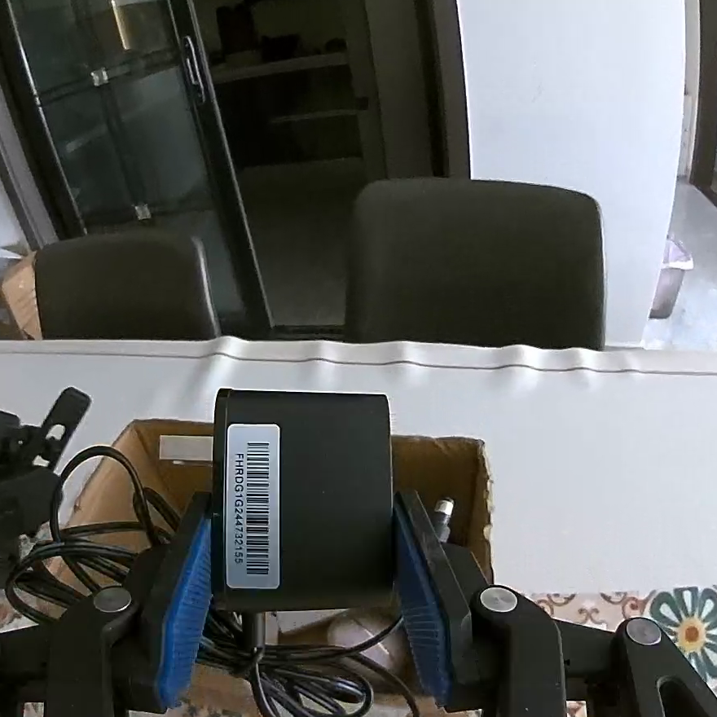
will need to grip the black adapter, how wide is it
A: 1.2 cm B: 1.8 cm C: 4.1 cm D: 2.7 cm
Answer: C
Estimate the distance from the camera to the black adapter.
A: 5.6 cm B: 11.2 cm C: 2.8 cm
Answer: B
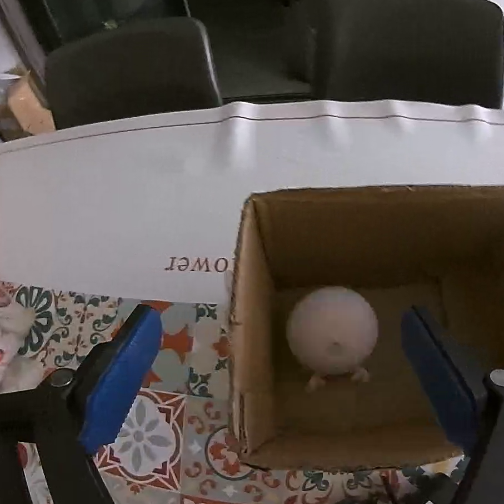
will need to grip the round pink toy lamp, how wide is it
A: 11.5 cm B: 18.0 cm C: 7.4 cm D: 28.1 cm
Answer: C
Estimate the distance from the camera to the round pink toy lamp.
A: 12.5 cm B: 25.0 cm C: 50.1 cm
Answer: B
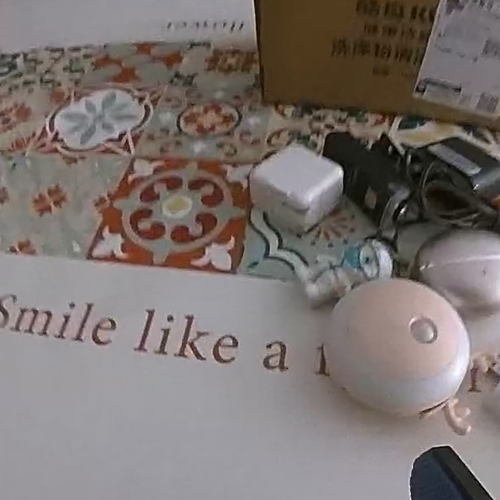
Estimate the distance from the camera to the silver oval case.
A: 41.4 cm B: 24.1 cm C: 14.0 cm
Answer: B
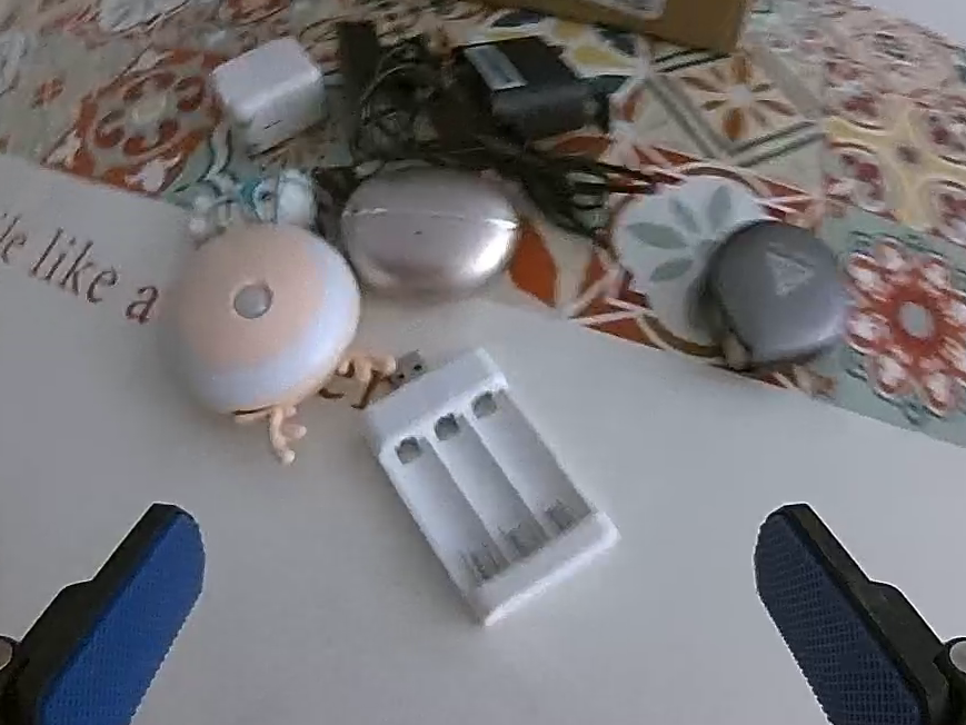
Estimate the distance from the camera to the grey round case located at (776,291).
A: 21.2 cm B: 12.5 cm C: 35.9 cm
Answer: A
